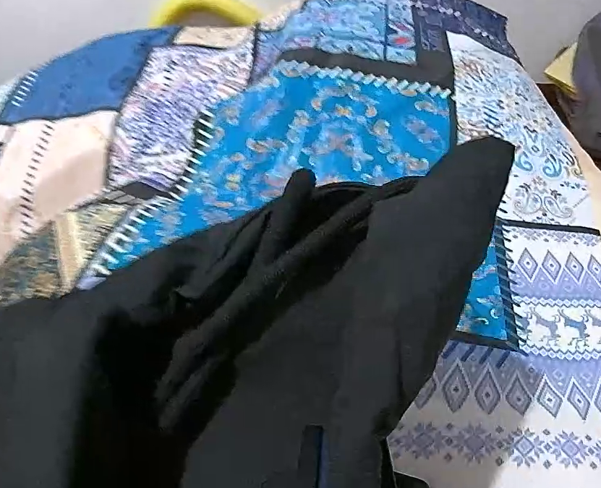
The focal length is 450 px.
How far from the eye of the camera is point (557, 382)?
0.194 meters

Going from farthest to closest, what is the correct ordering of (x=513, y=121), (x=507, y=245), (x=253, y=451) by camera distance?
(x=513, y=121) → (x=507, y=245) → (x=253, y=451)

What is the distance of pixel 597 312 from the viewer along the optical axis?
228 millimetres

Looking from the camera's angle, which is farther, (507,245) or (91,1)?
(91,1)

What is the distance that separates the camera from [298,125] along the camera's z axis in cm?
36.4

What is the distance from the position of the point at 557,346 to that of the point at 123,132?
477 mm

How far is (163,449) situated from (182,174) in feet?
0.876

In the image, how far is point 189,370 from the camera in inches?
6.14

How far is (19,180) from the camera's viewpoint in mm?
464

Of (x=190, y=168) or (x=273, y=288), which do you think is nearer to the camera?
(x=273, y=288)

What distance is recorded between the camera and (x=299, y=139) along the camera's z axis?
35.9cm

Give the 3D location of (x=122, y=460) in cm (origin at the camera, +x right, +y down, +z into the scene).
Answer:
(-6.6, 7.4, 13.7)

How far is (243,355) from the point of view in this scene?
156mm

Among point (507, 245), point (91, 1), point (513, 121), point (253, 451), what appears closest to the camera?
point (253, 451)

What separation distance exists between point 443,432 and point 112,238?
0.785 ft

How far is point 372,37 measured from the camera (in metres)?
0.419

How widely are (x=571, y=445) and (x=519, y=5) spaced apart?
128.9 centimetres

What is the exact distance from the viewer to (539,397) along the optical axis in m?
0.188

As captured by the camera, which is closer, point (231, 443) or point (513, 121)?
point (231, 443)

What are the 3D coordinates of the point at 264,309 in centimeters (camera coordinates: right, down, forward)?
(-1.3, 2.4, 16.2)

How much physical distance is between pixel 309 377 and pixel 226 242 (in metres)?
0.068

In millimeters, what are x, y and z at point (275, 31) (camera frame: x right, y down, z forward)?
(-33, -254, 484)

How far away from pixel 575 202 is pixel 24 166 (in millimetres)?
580
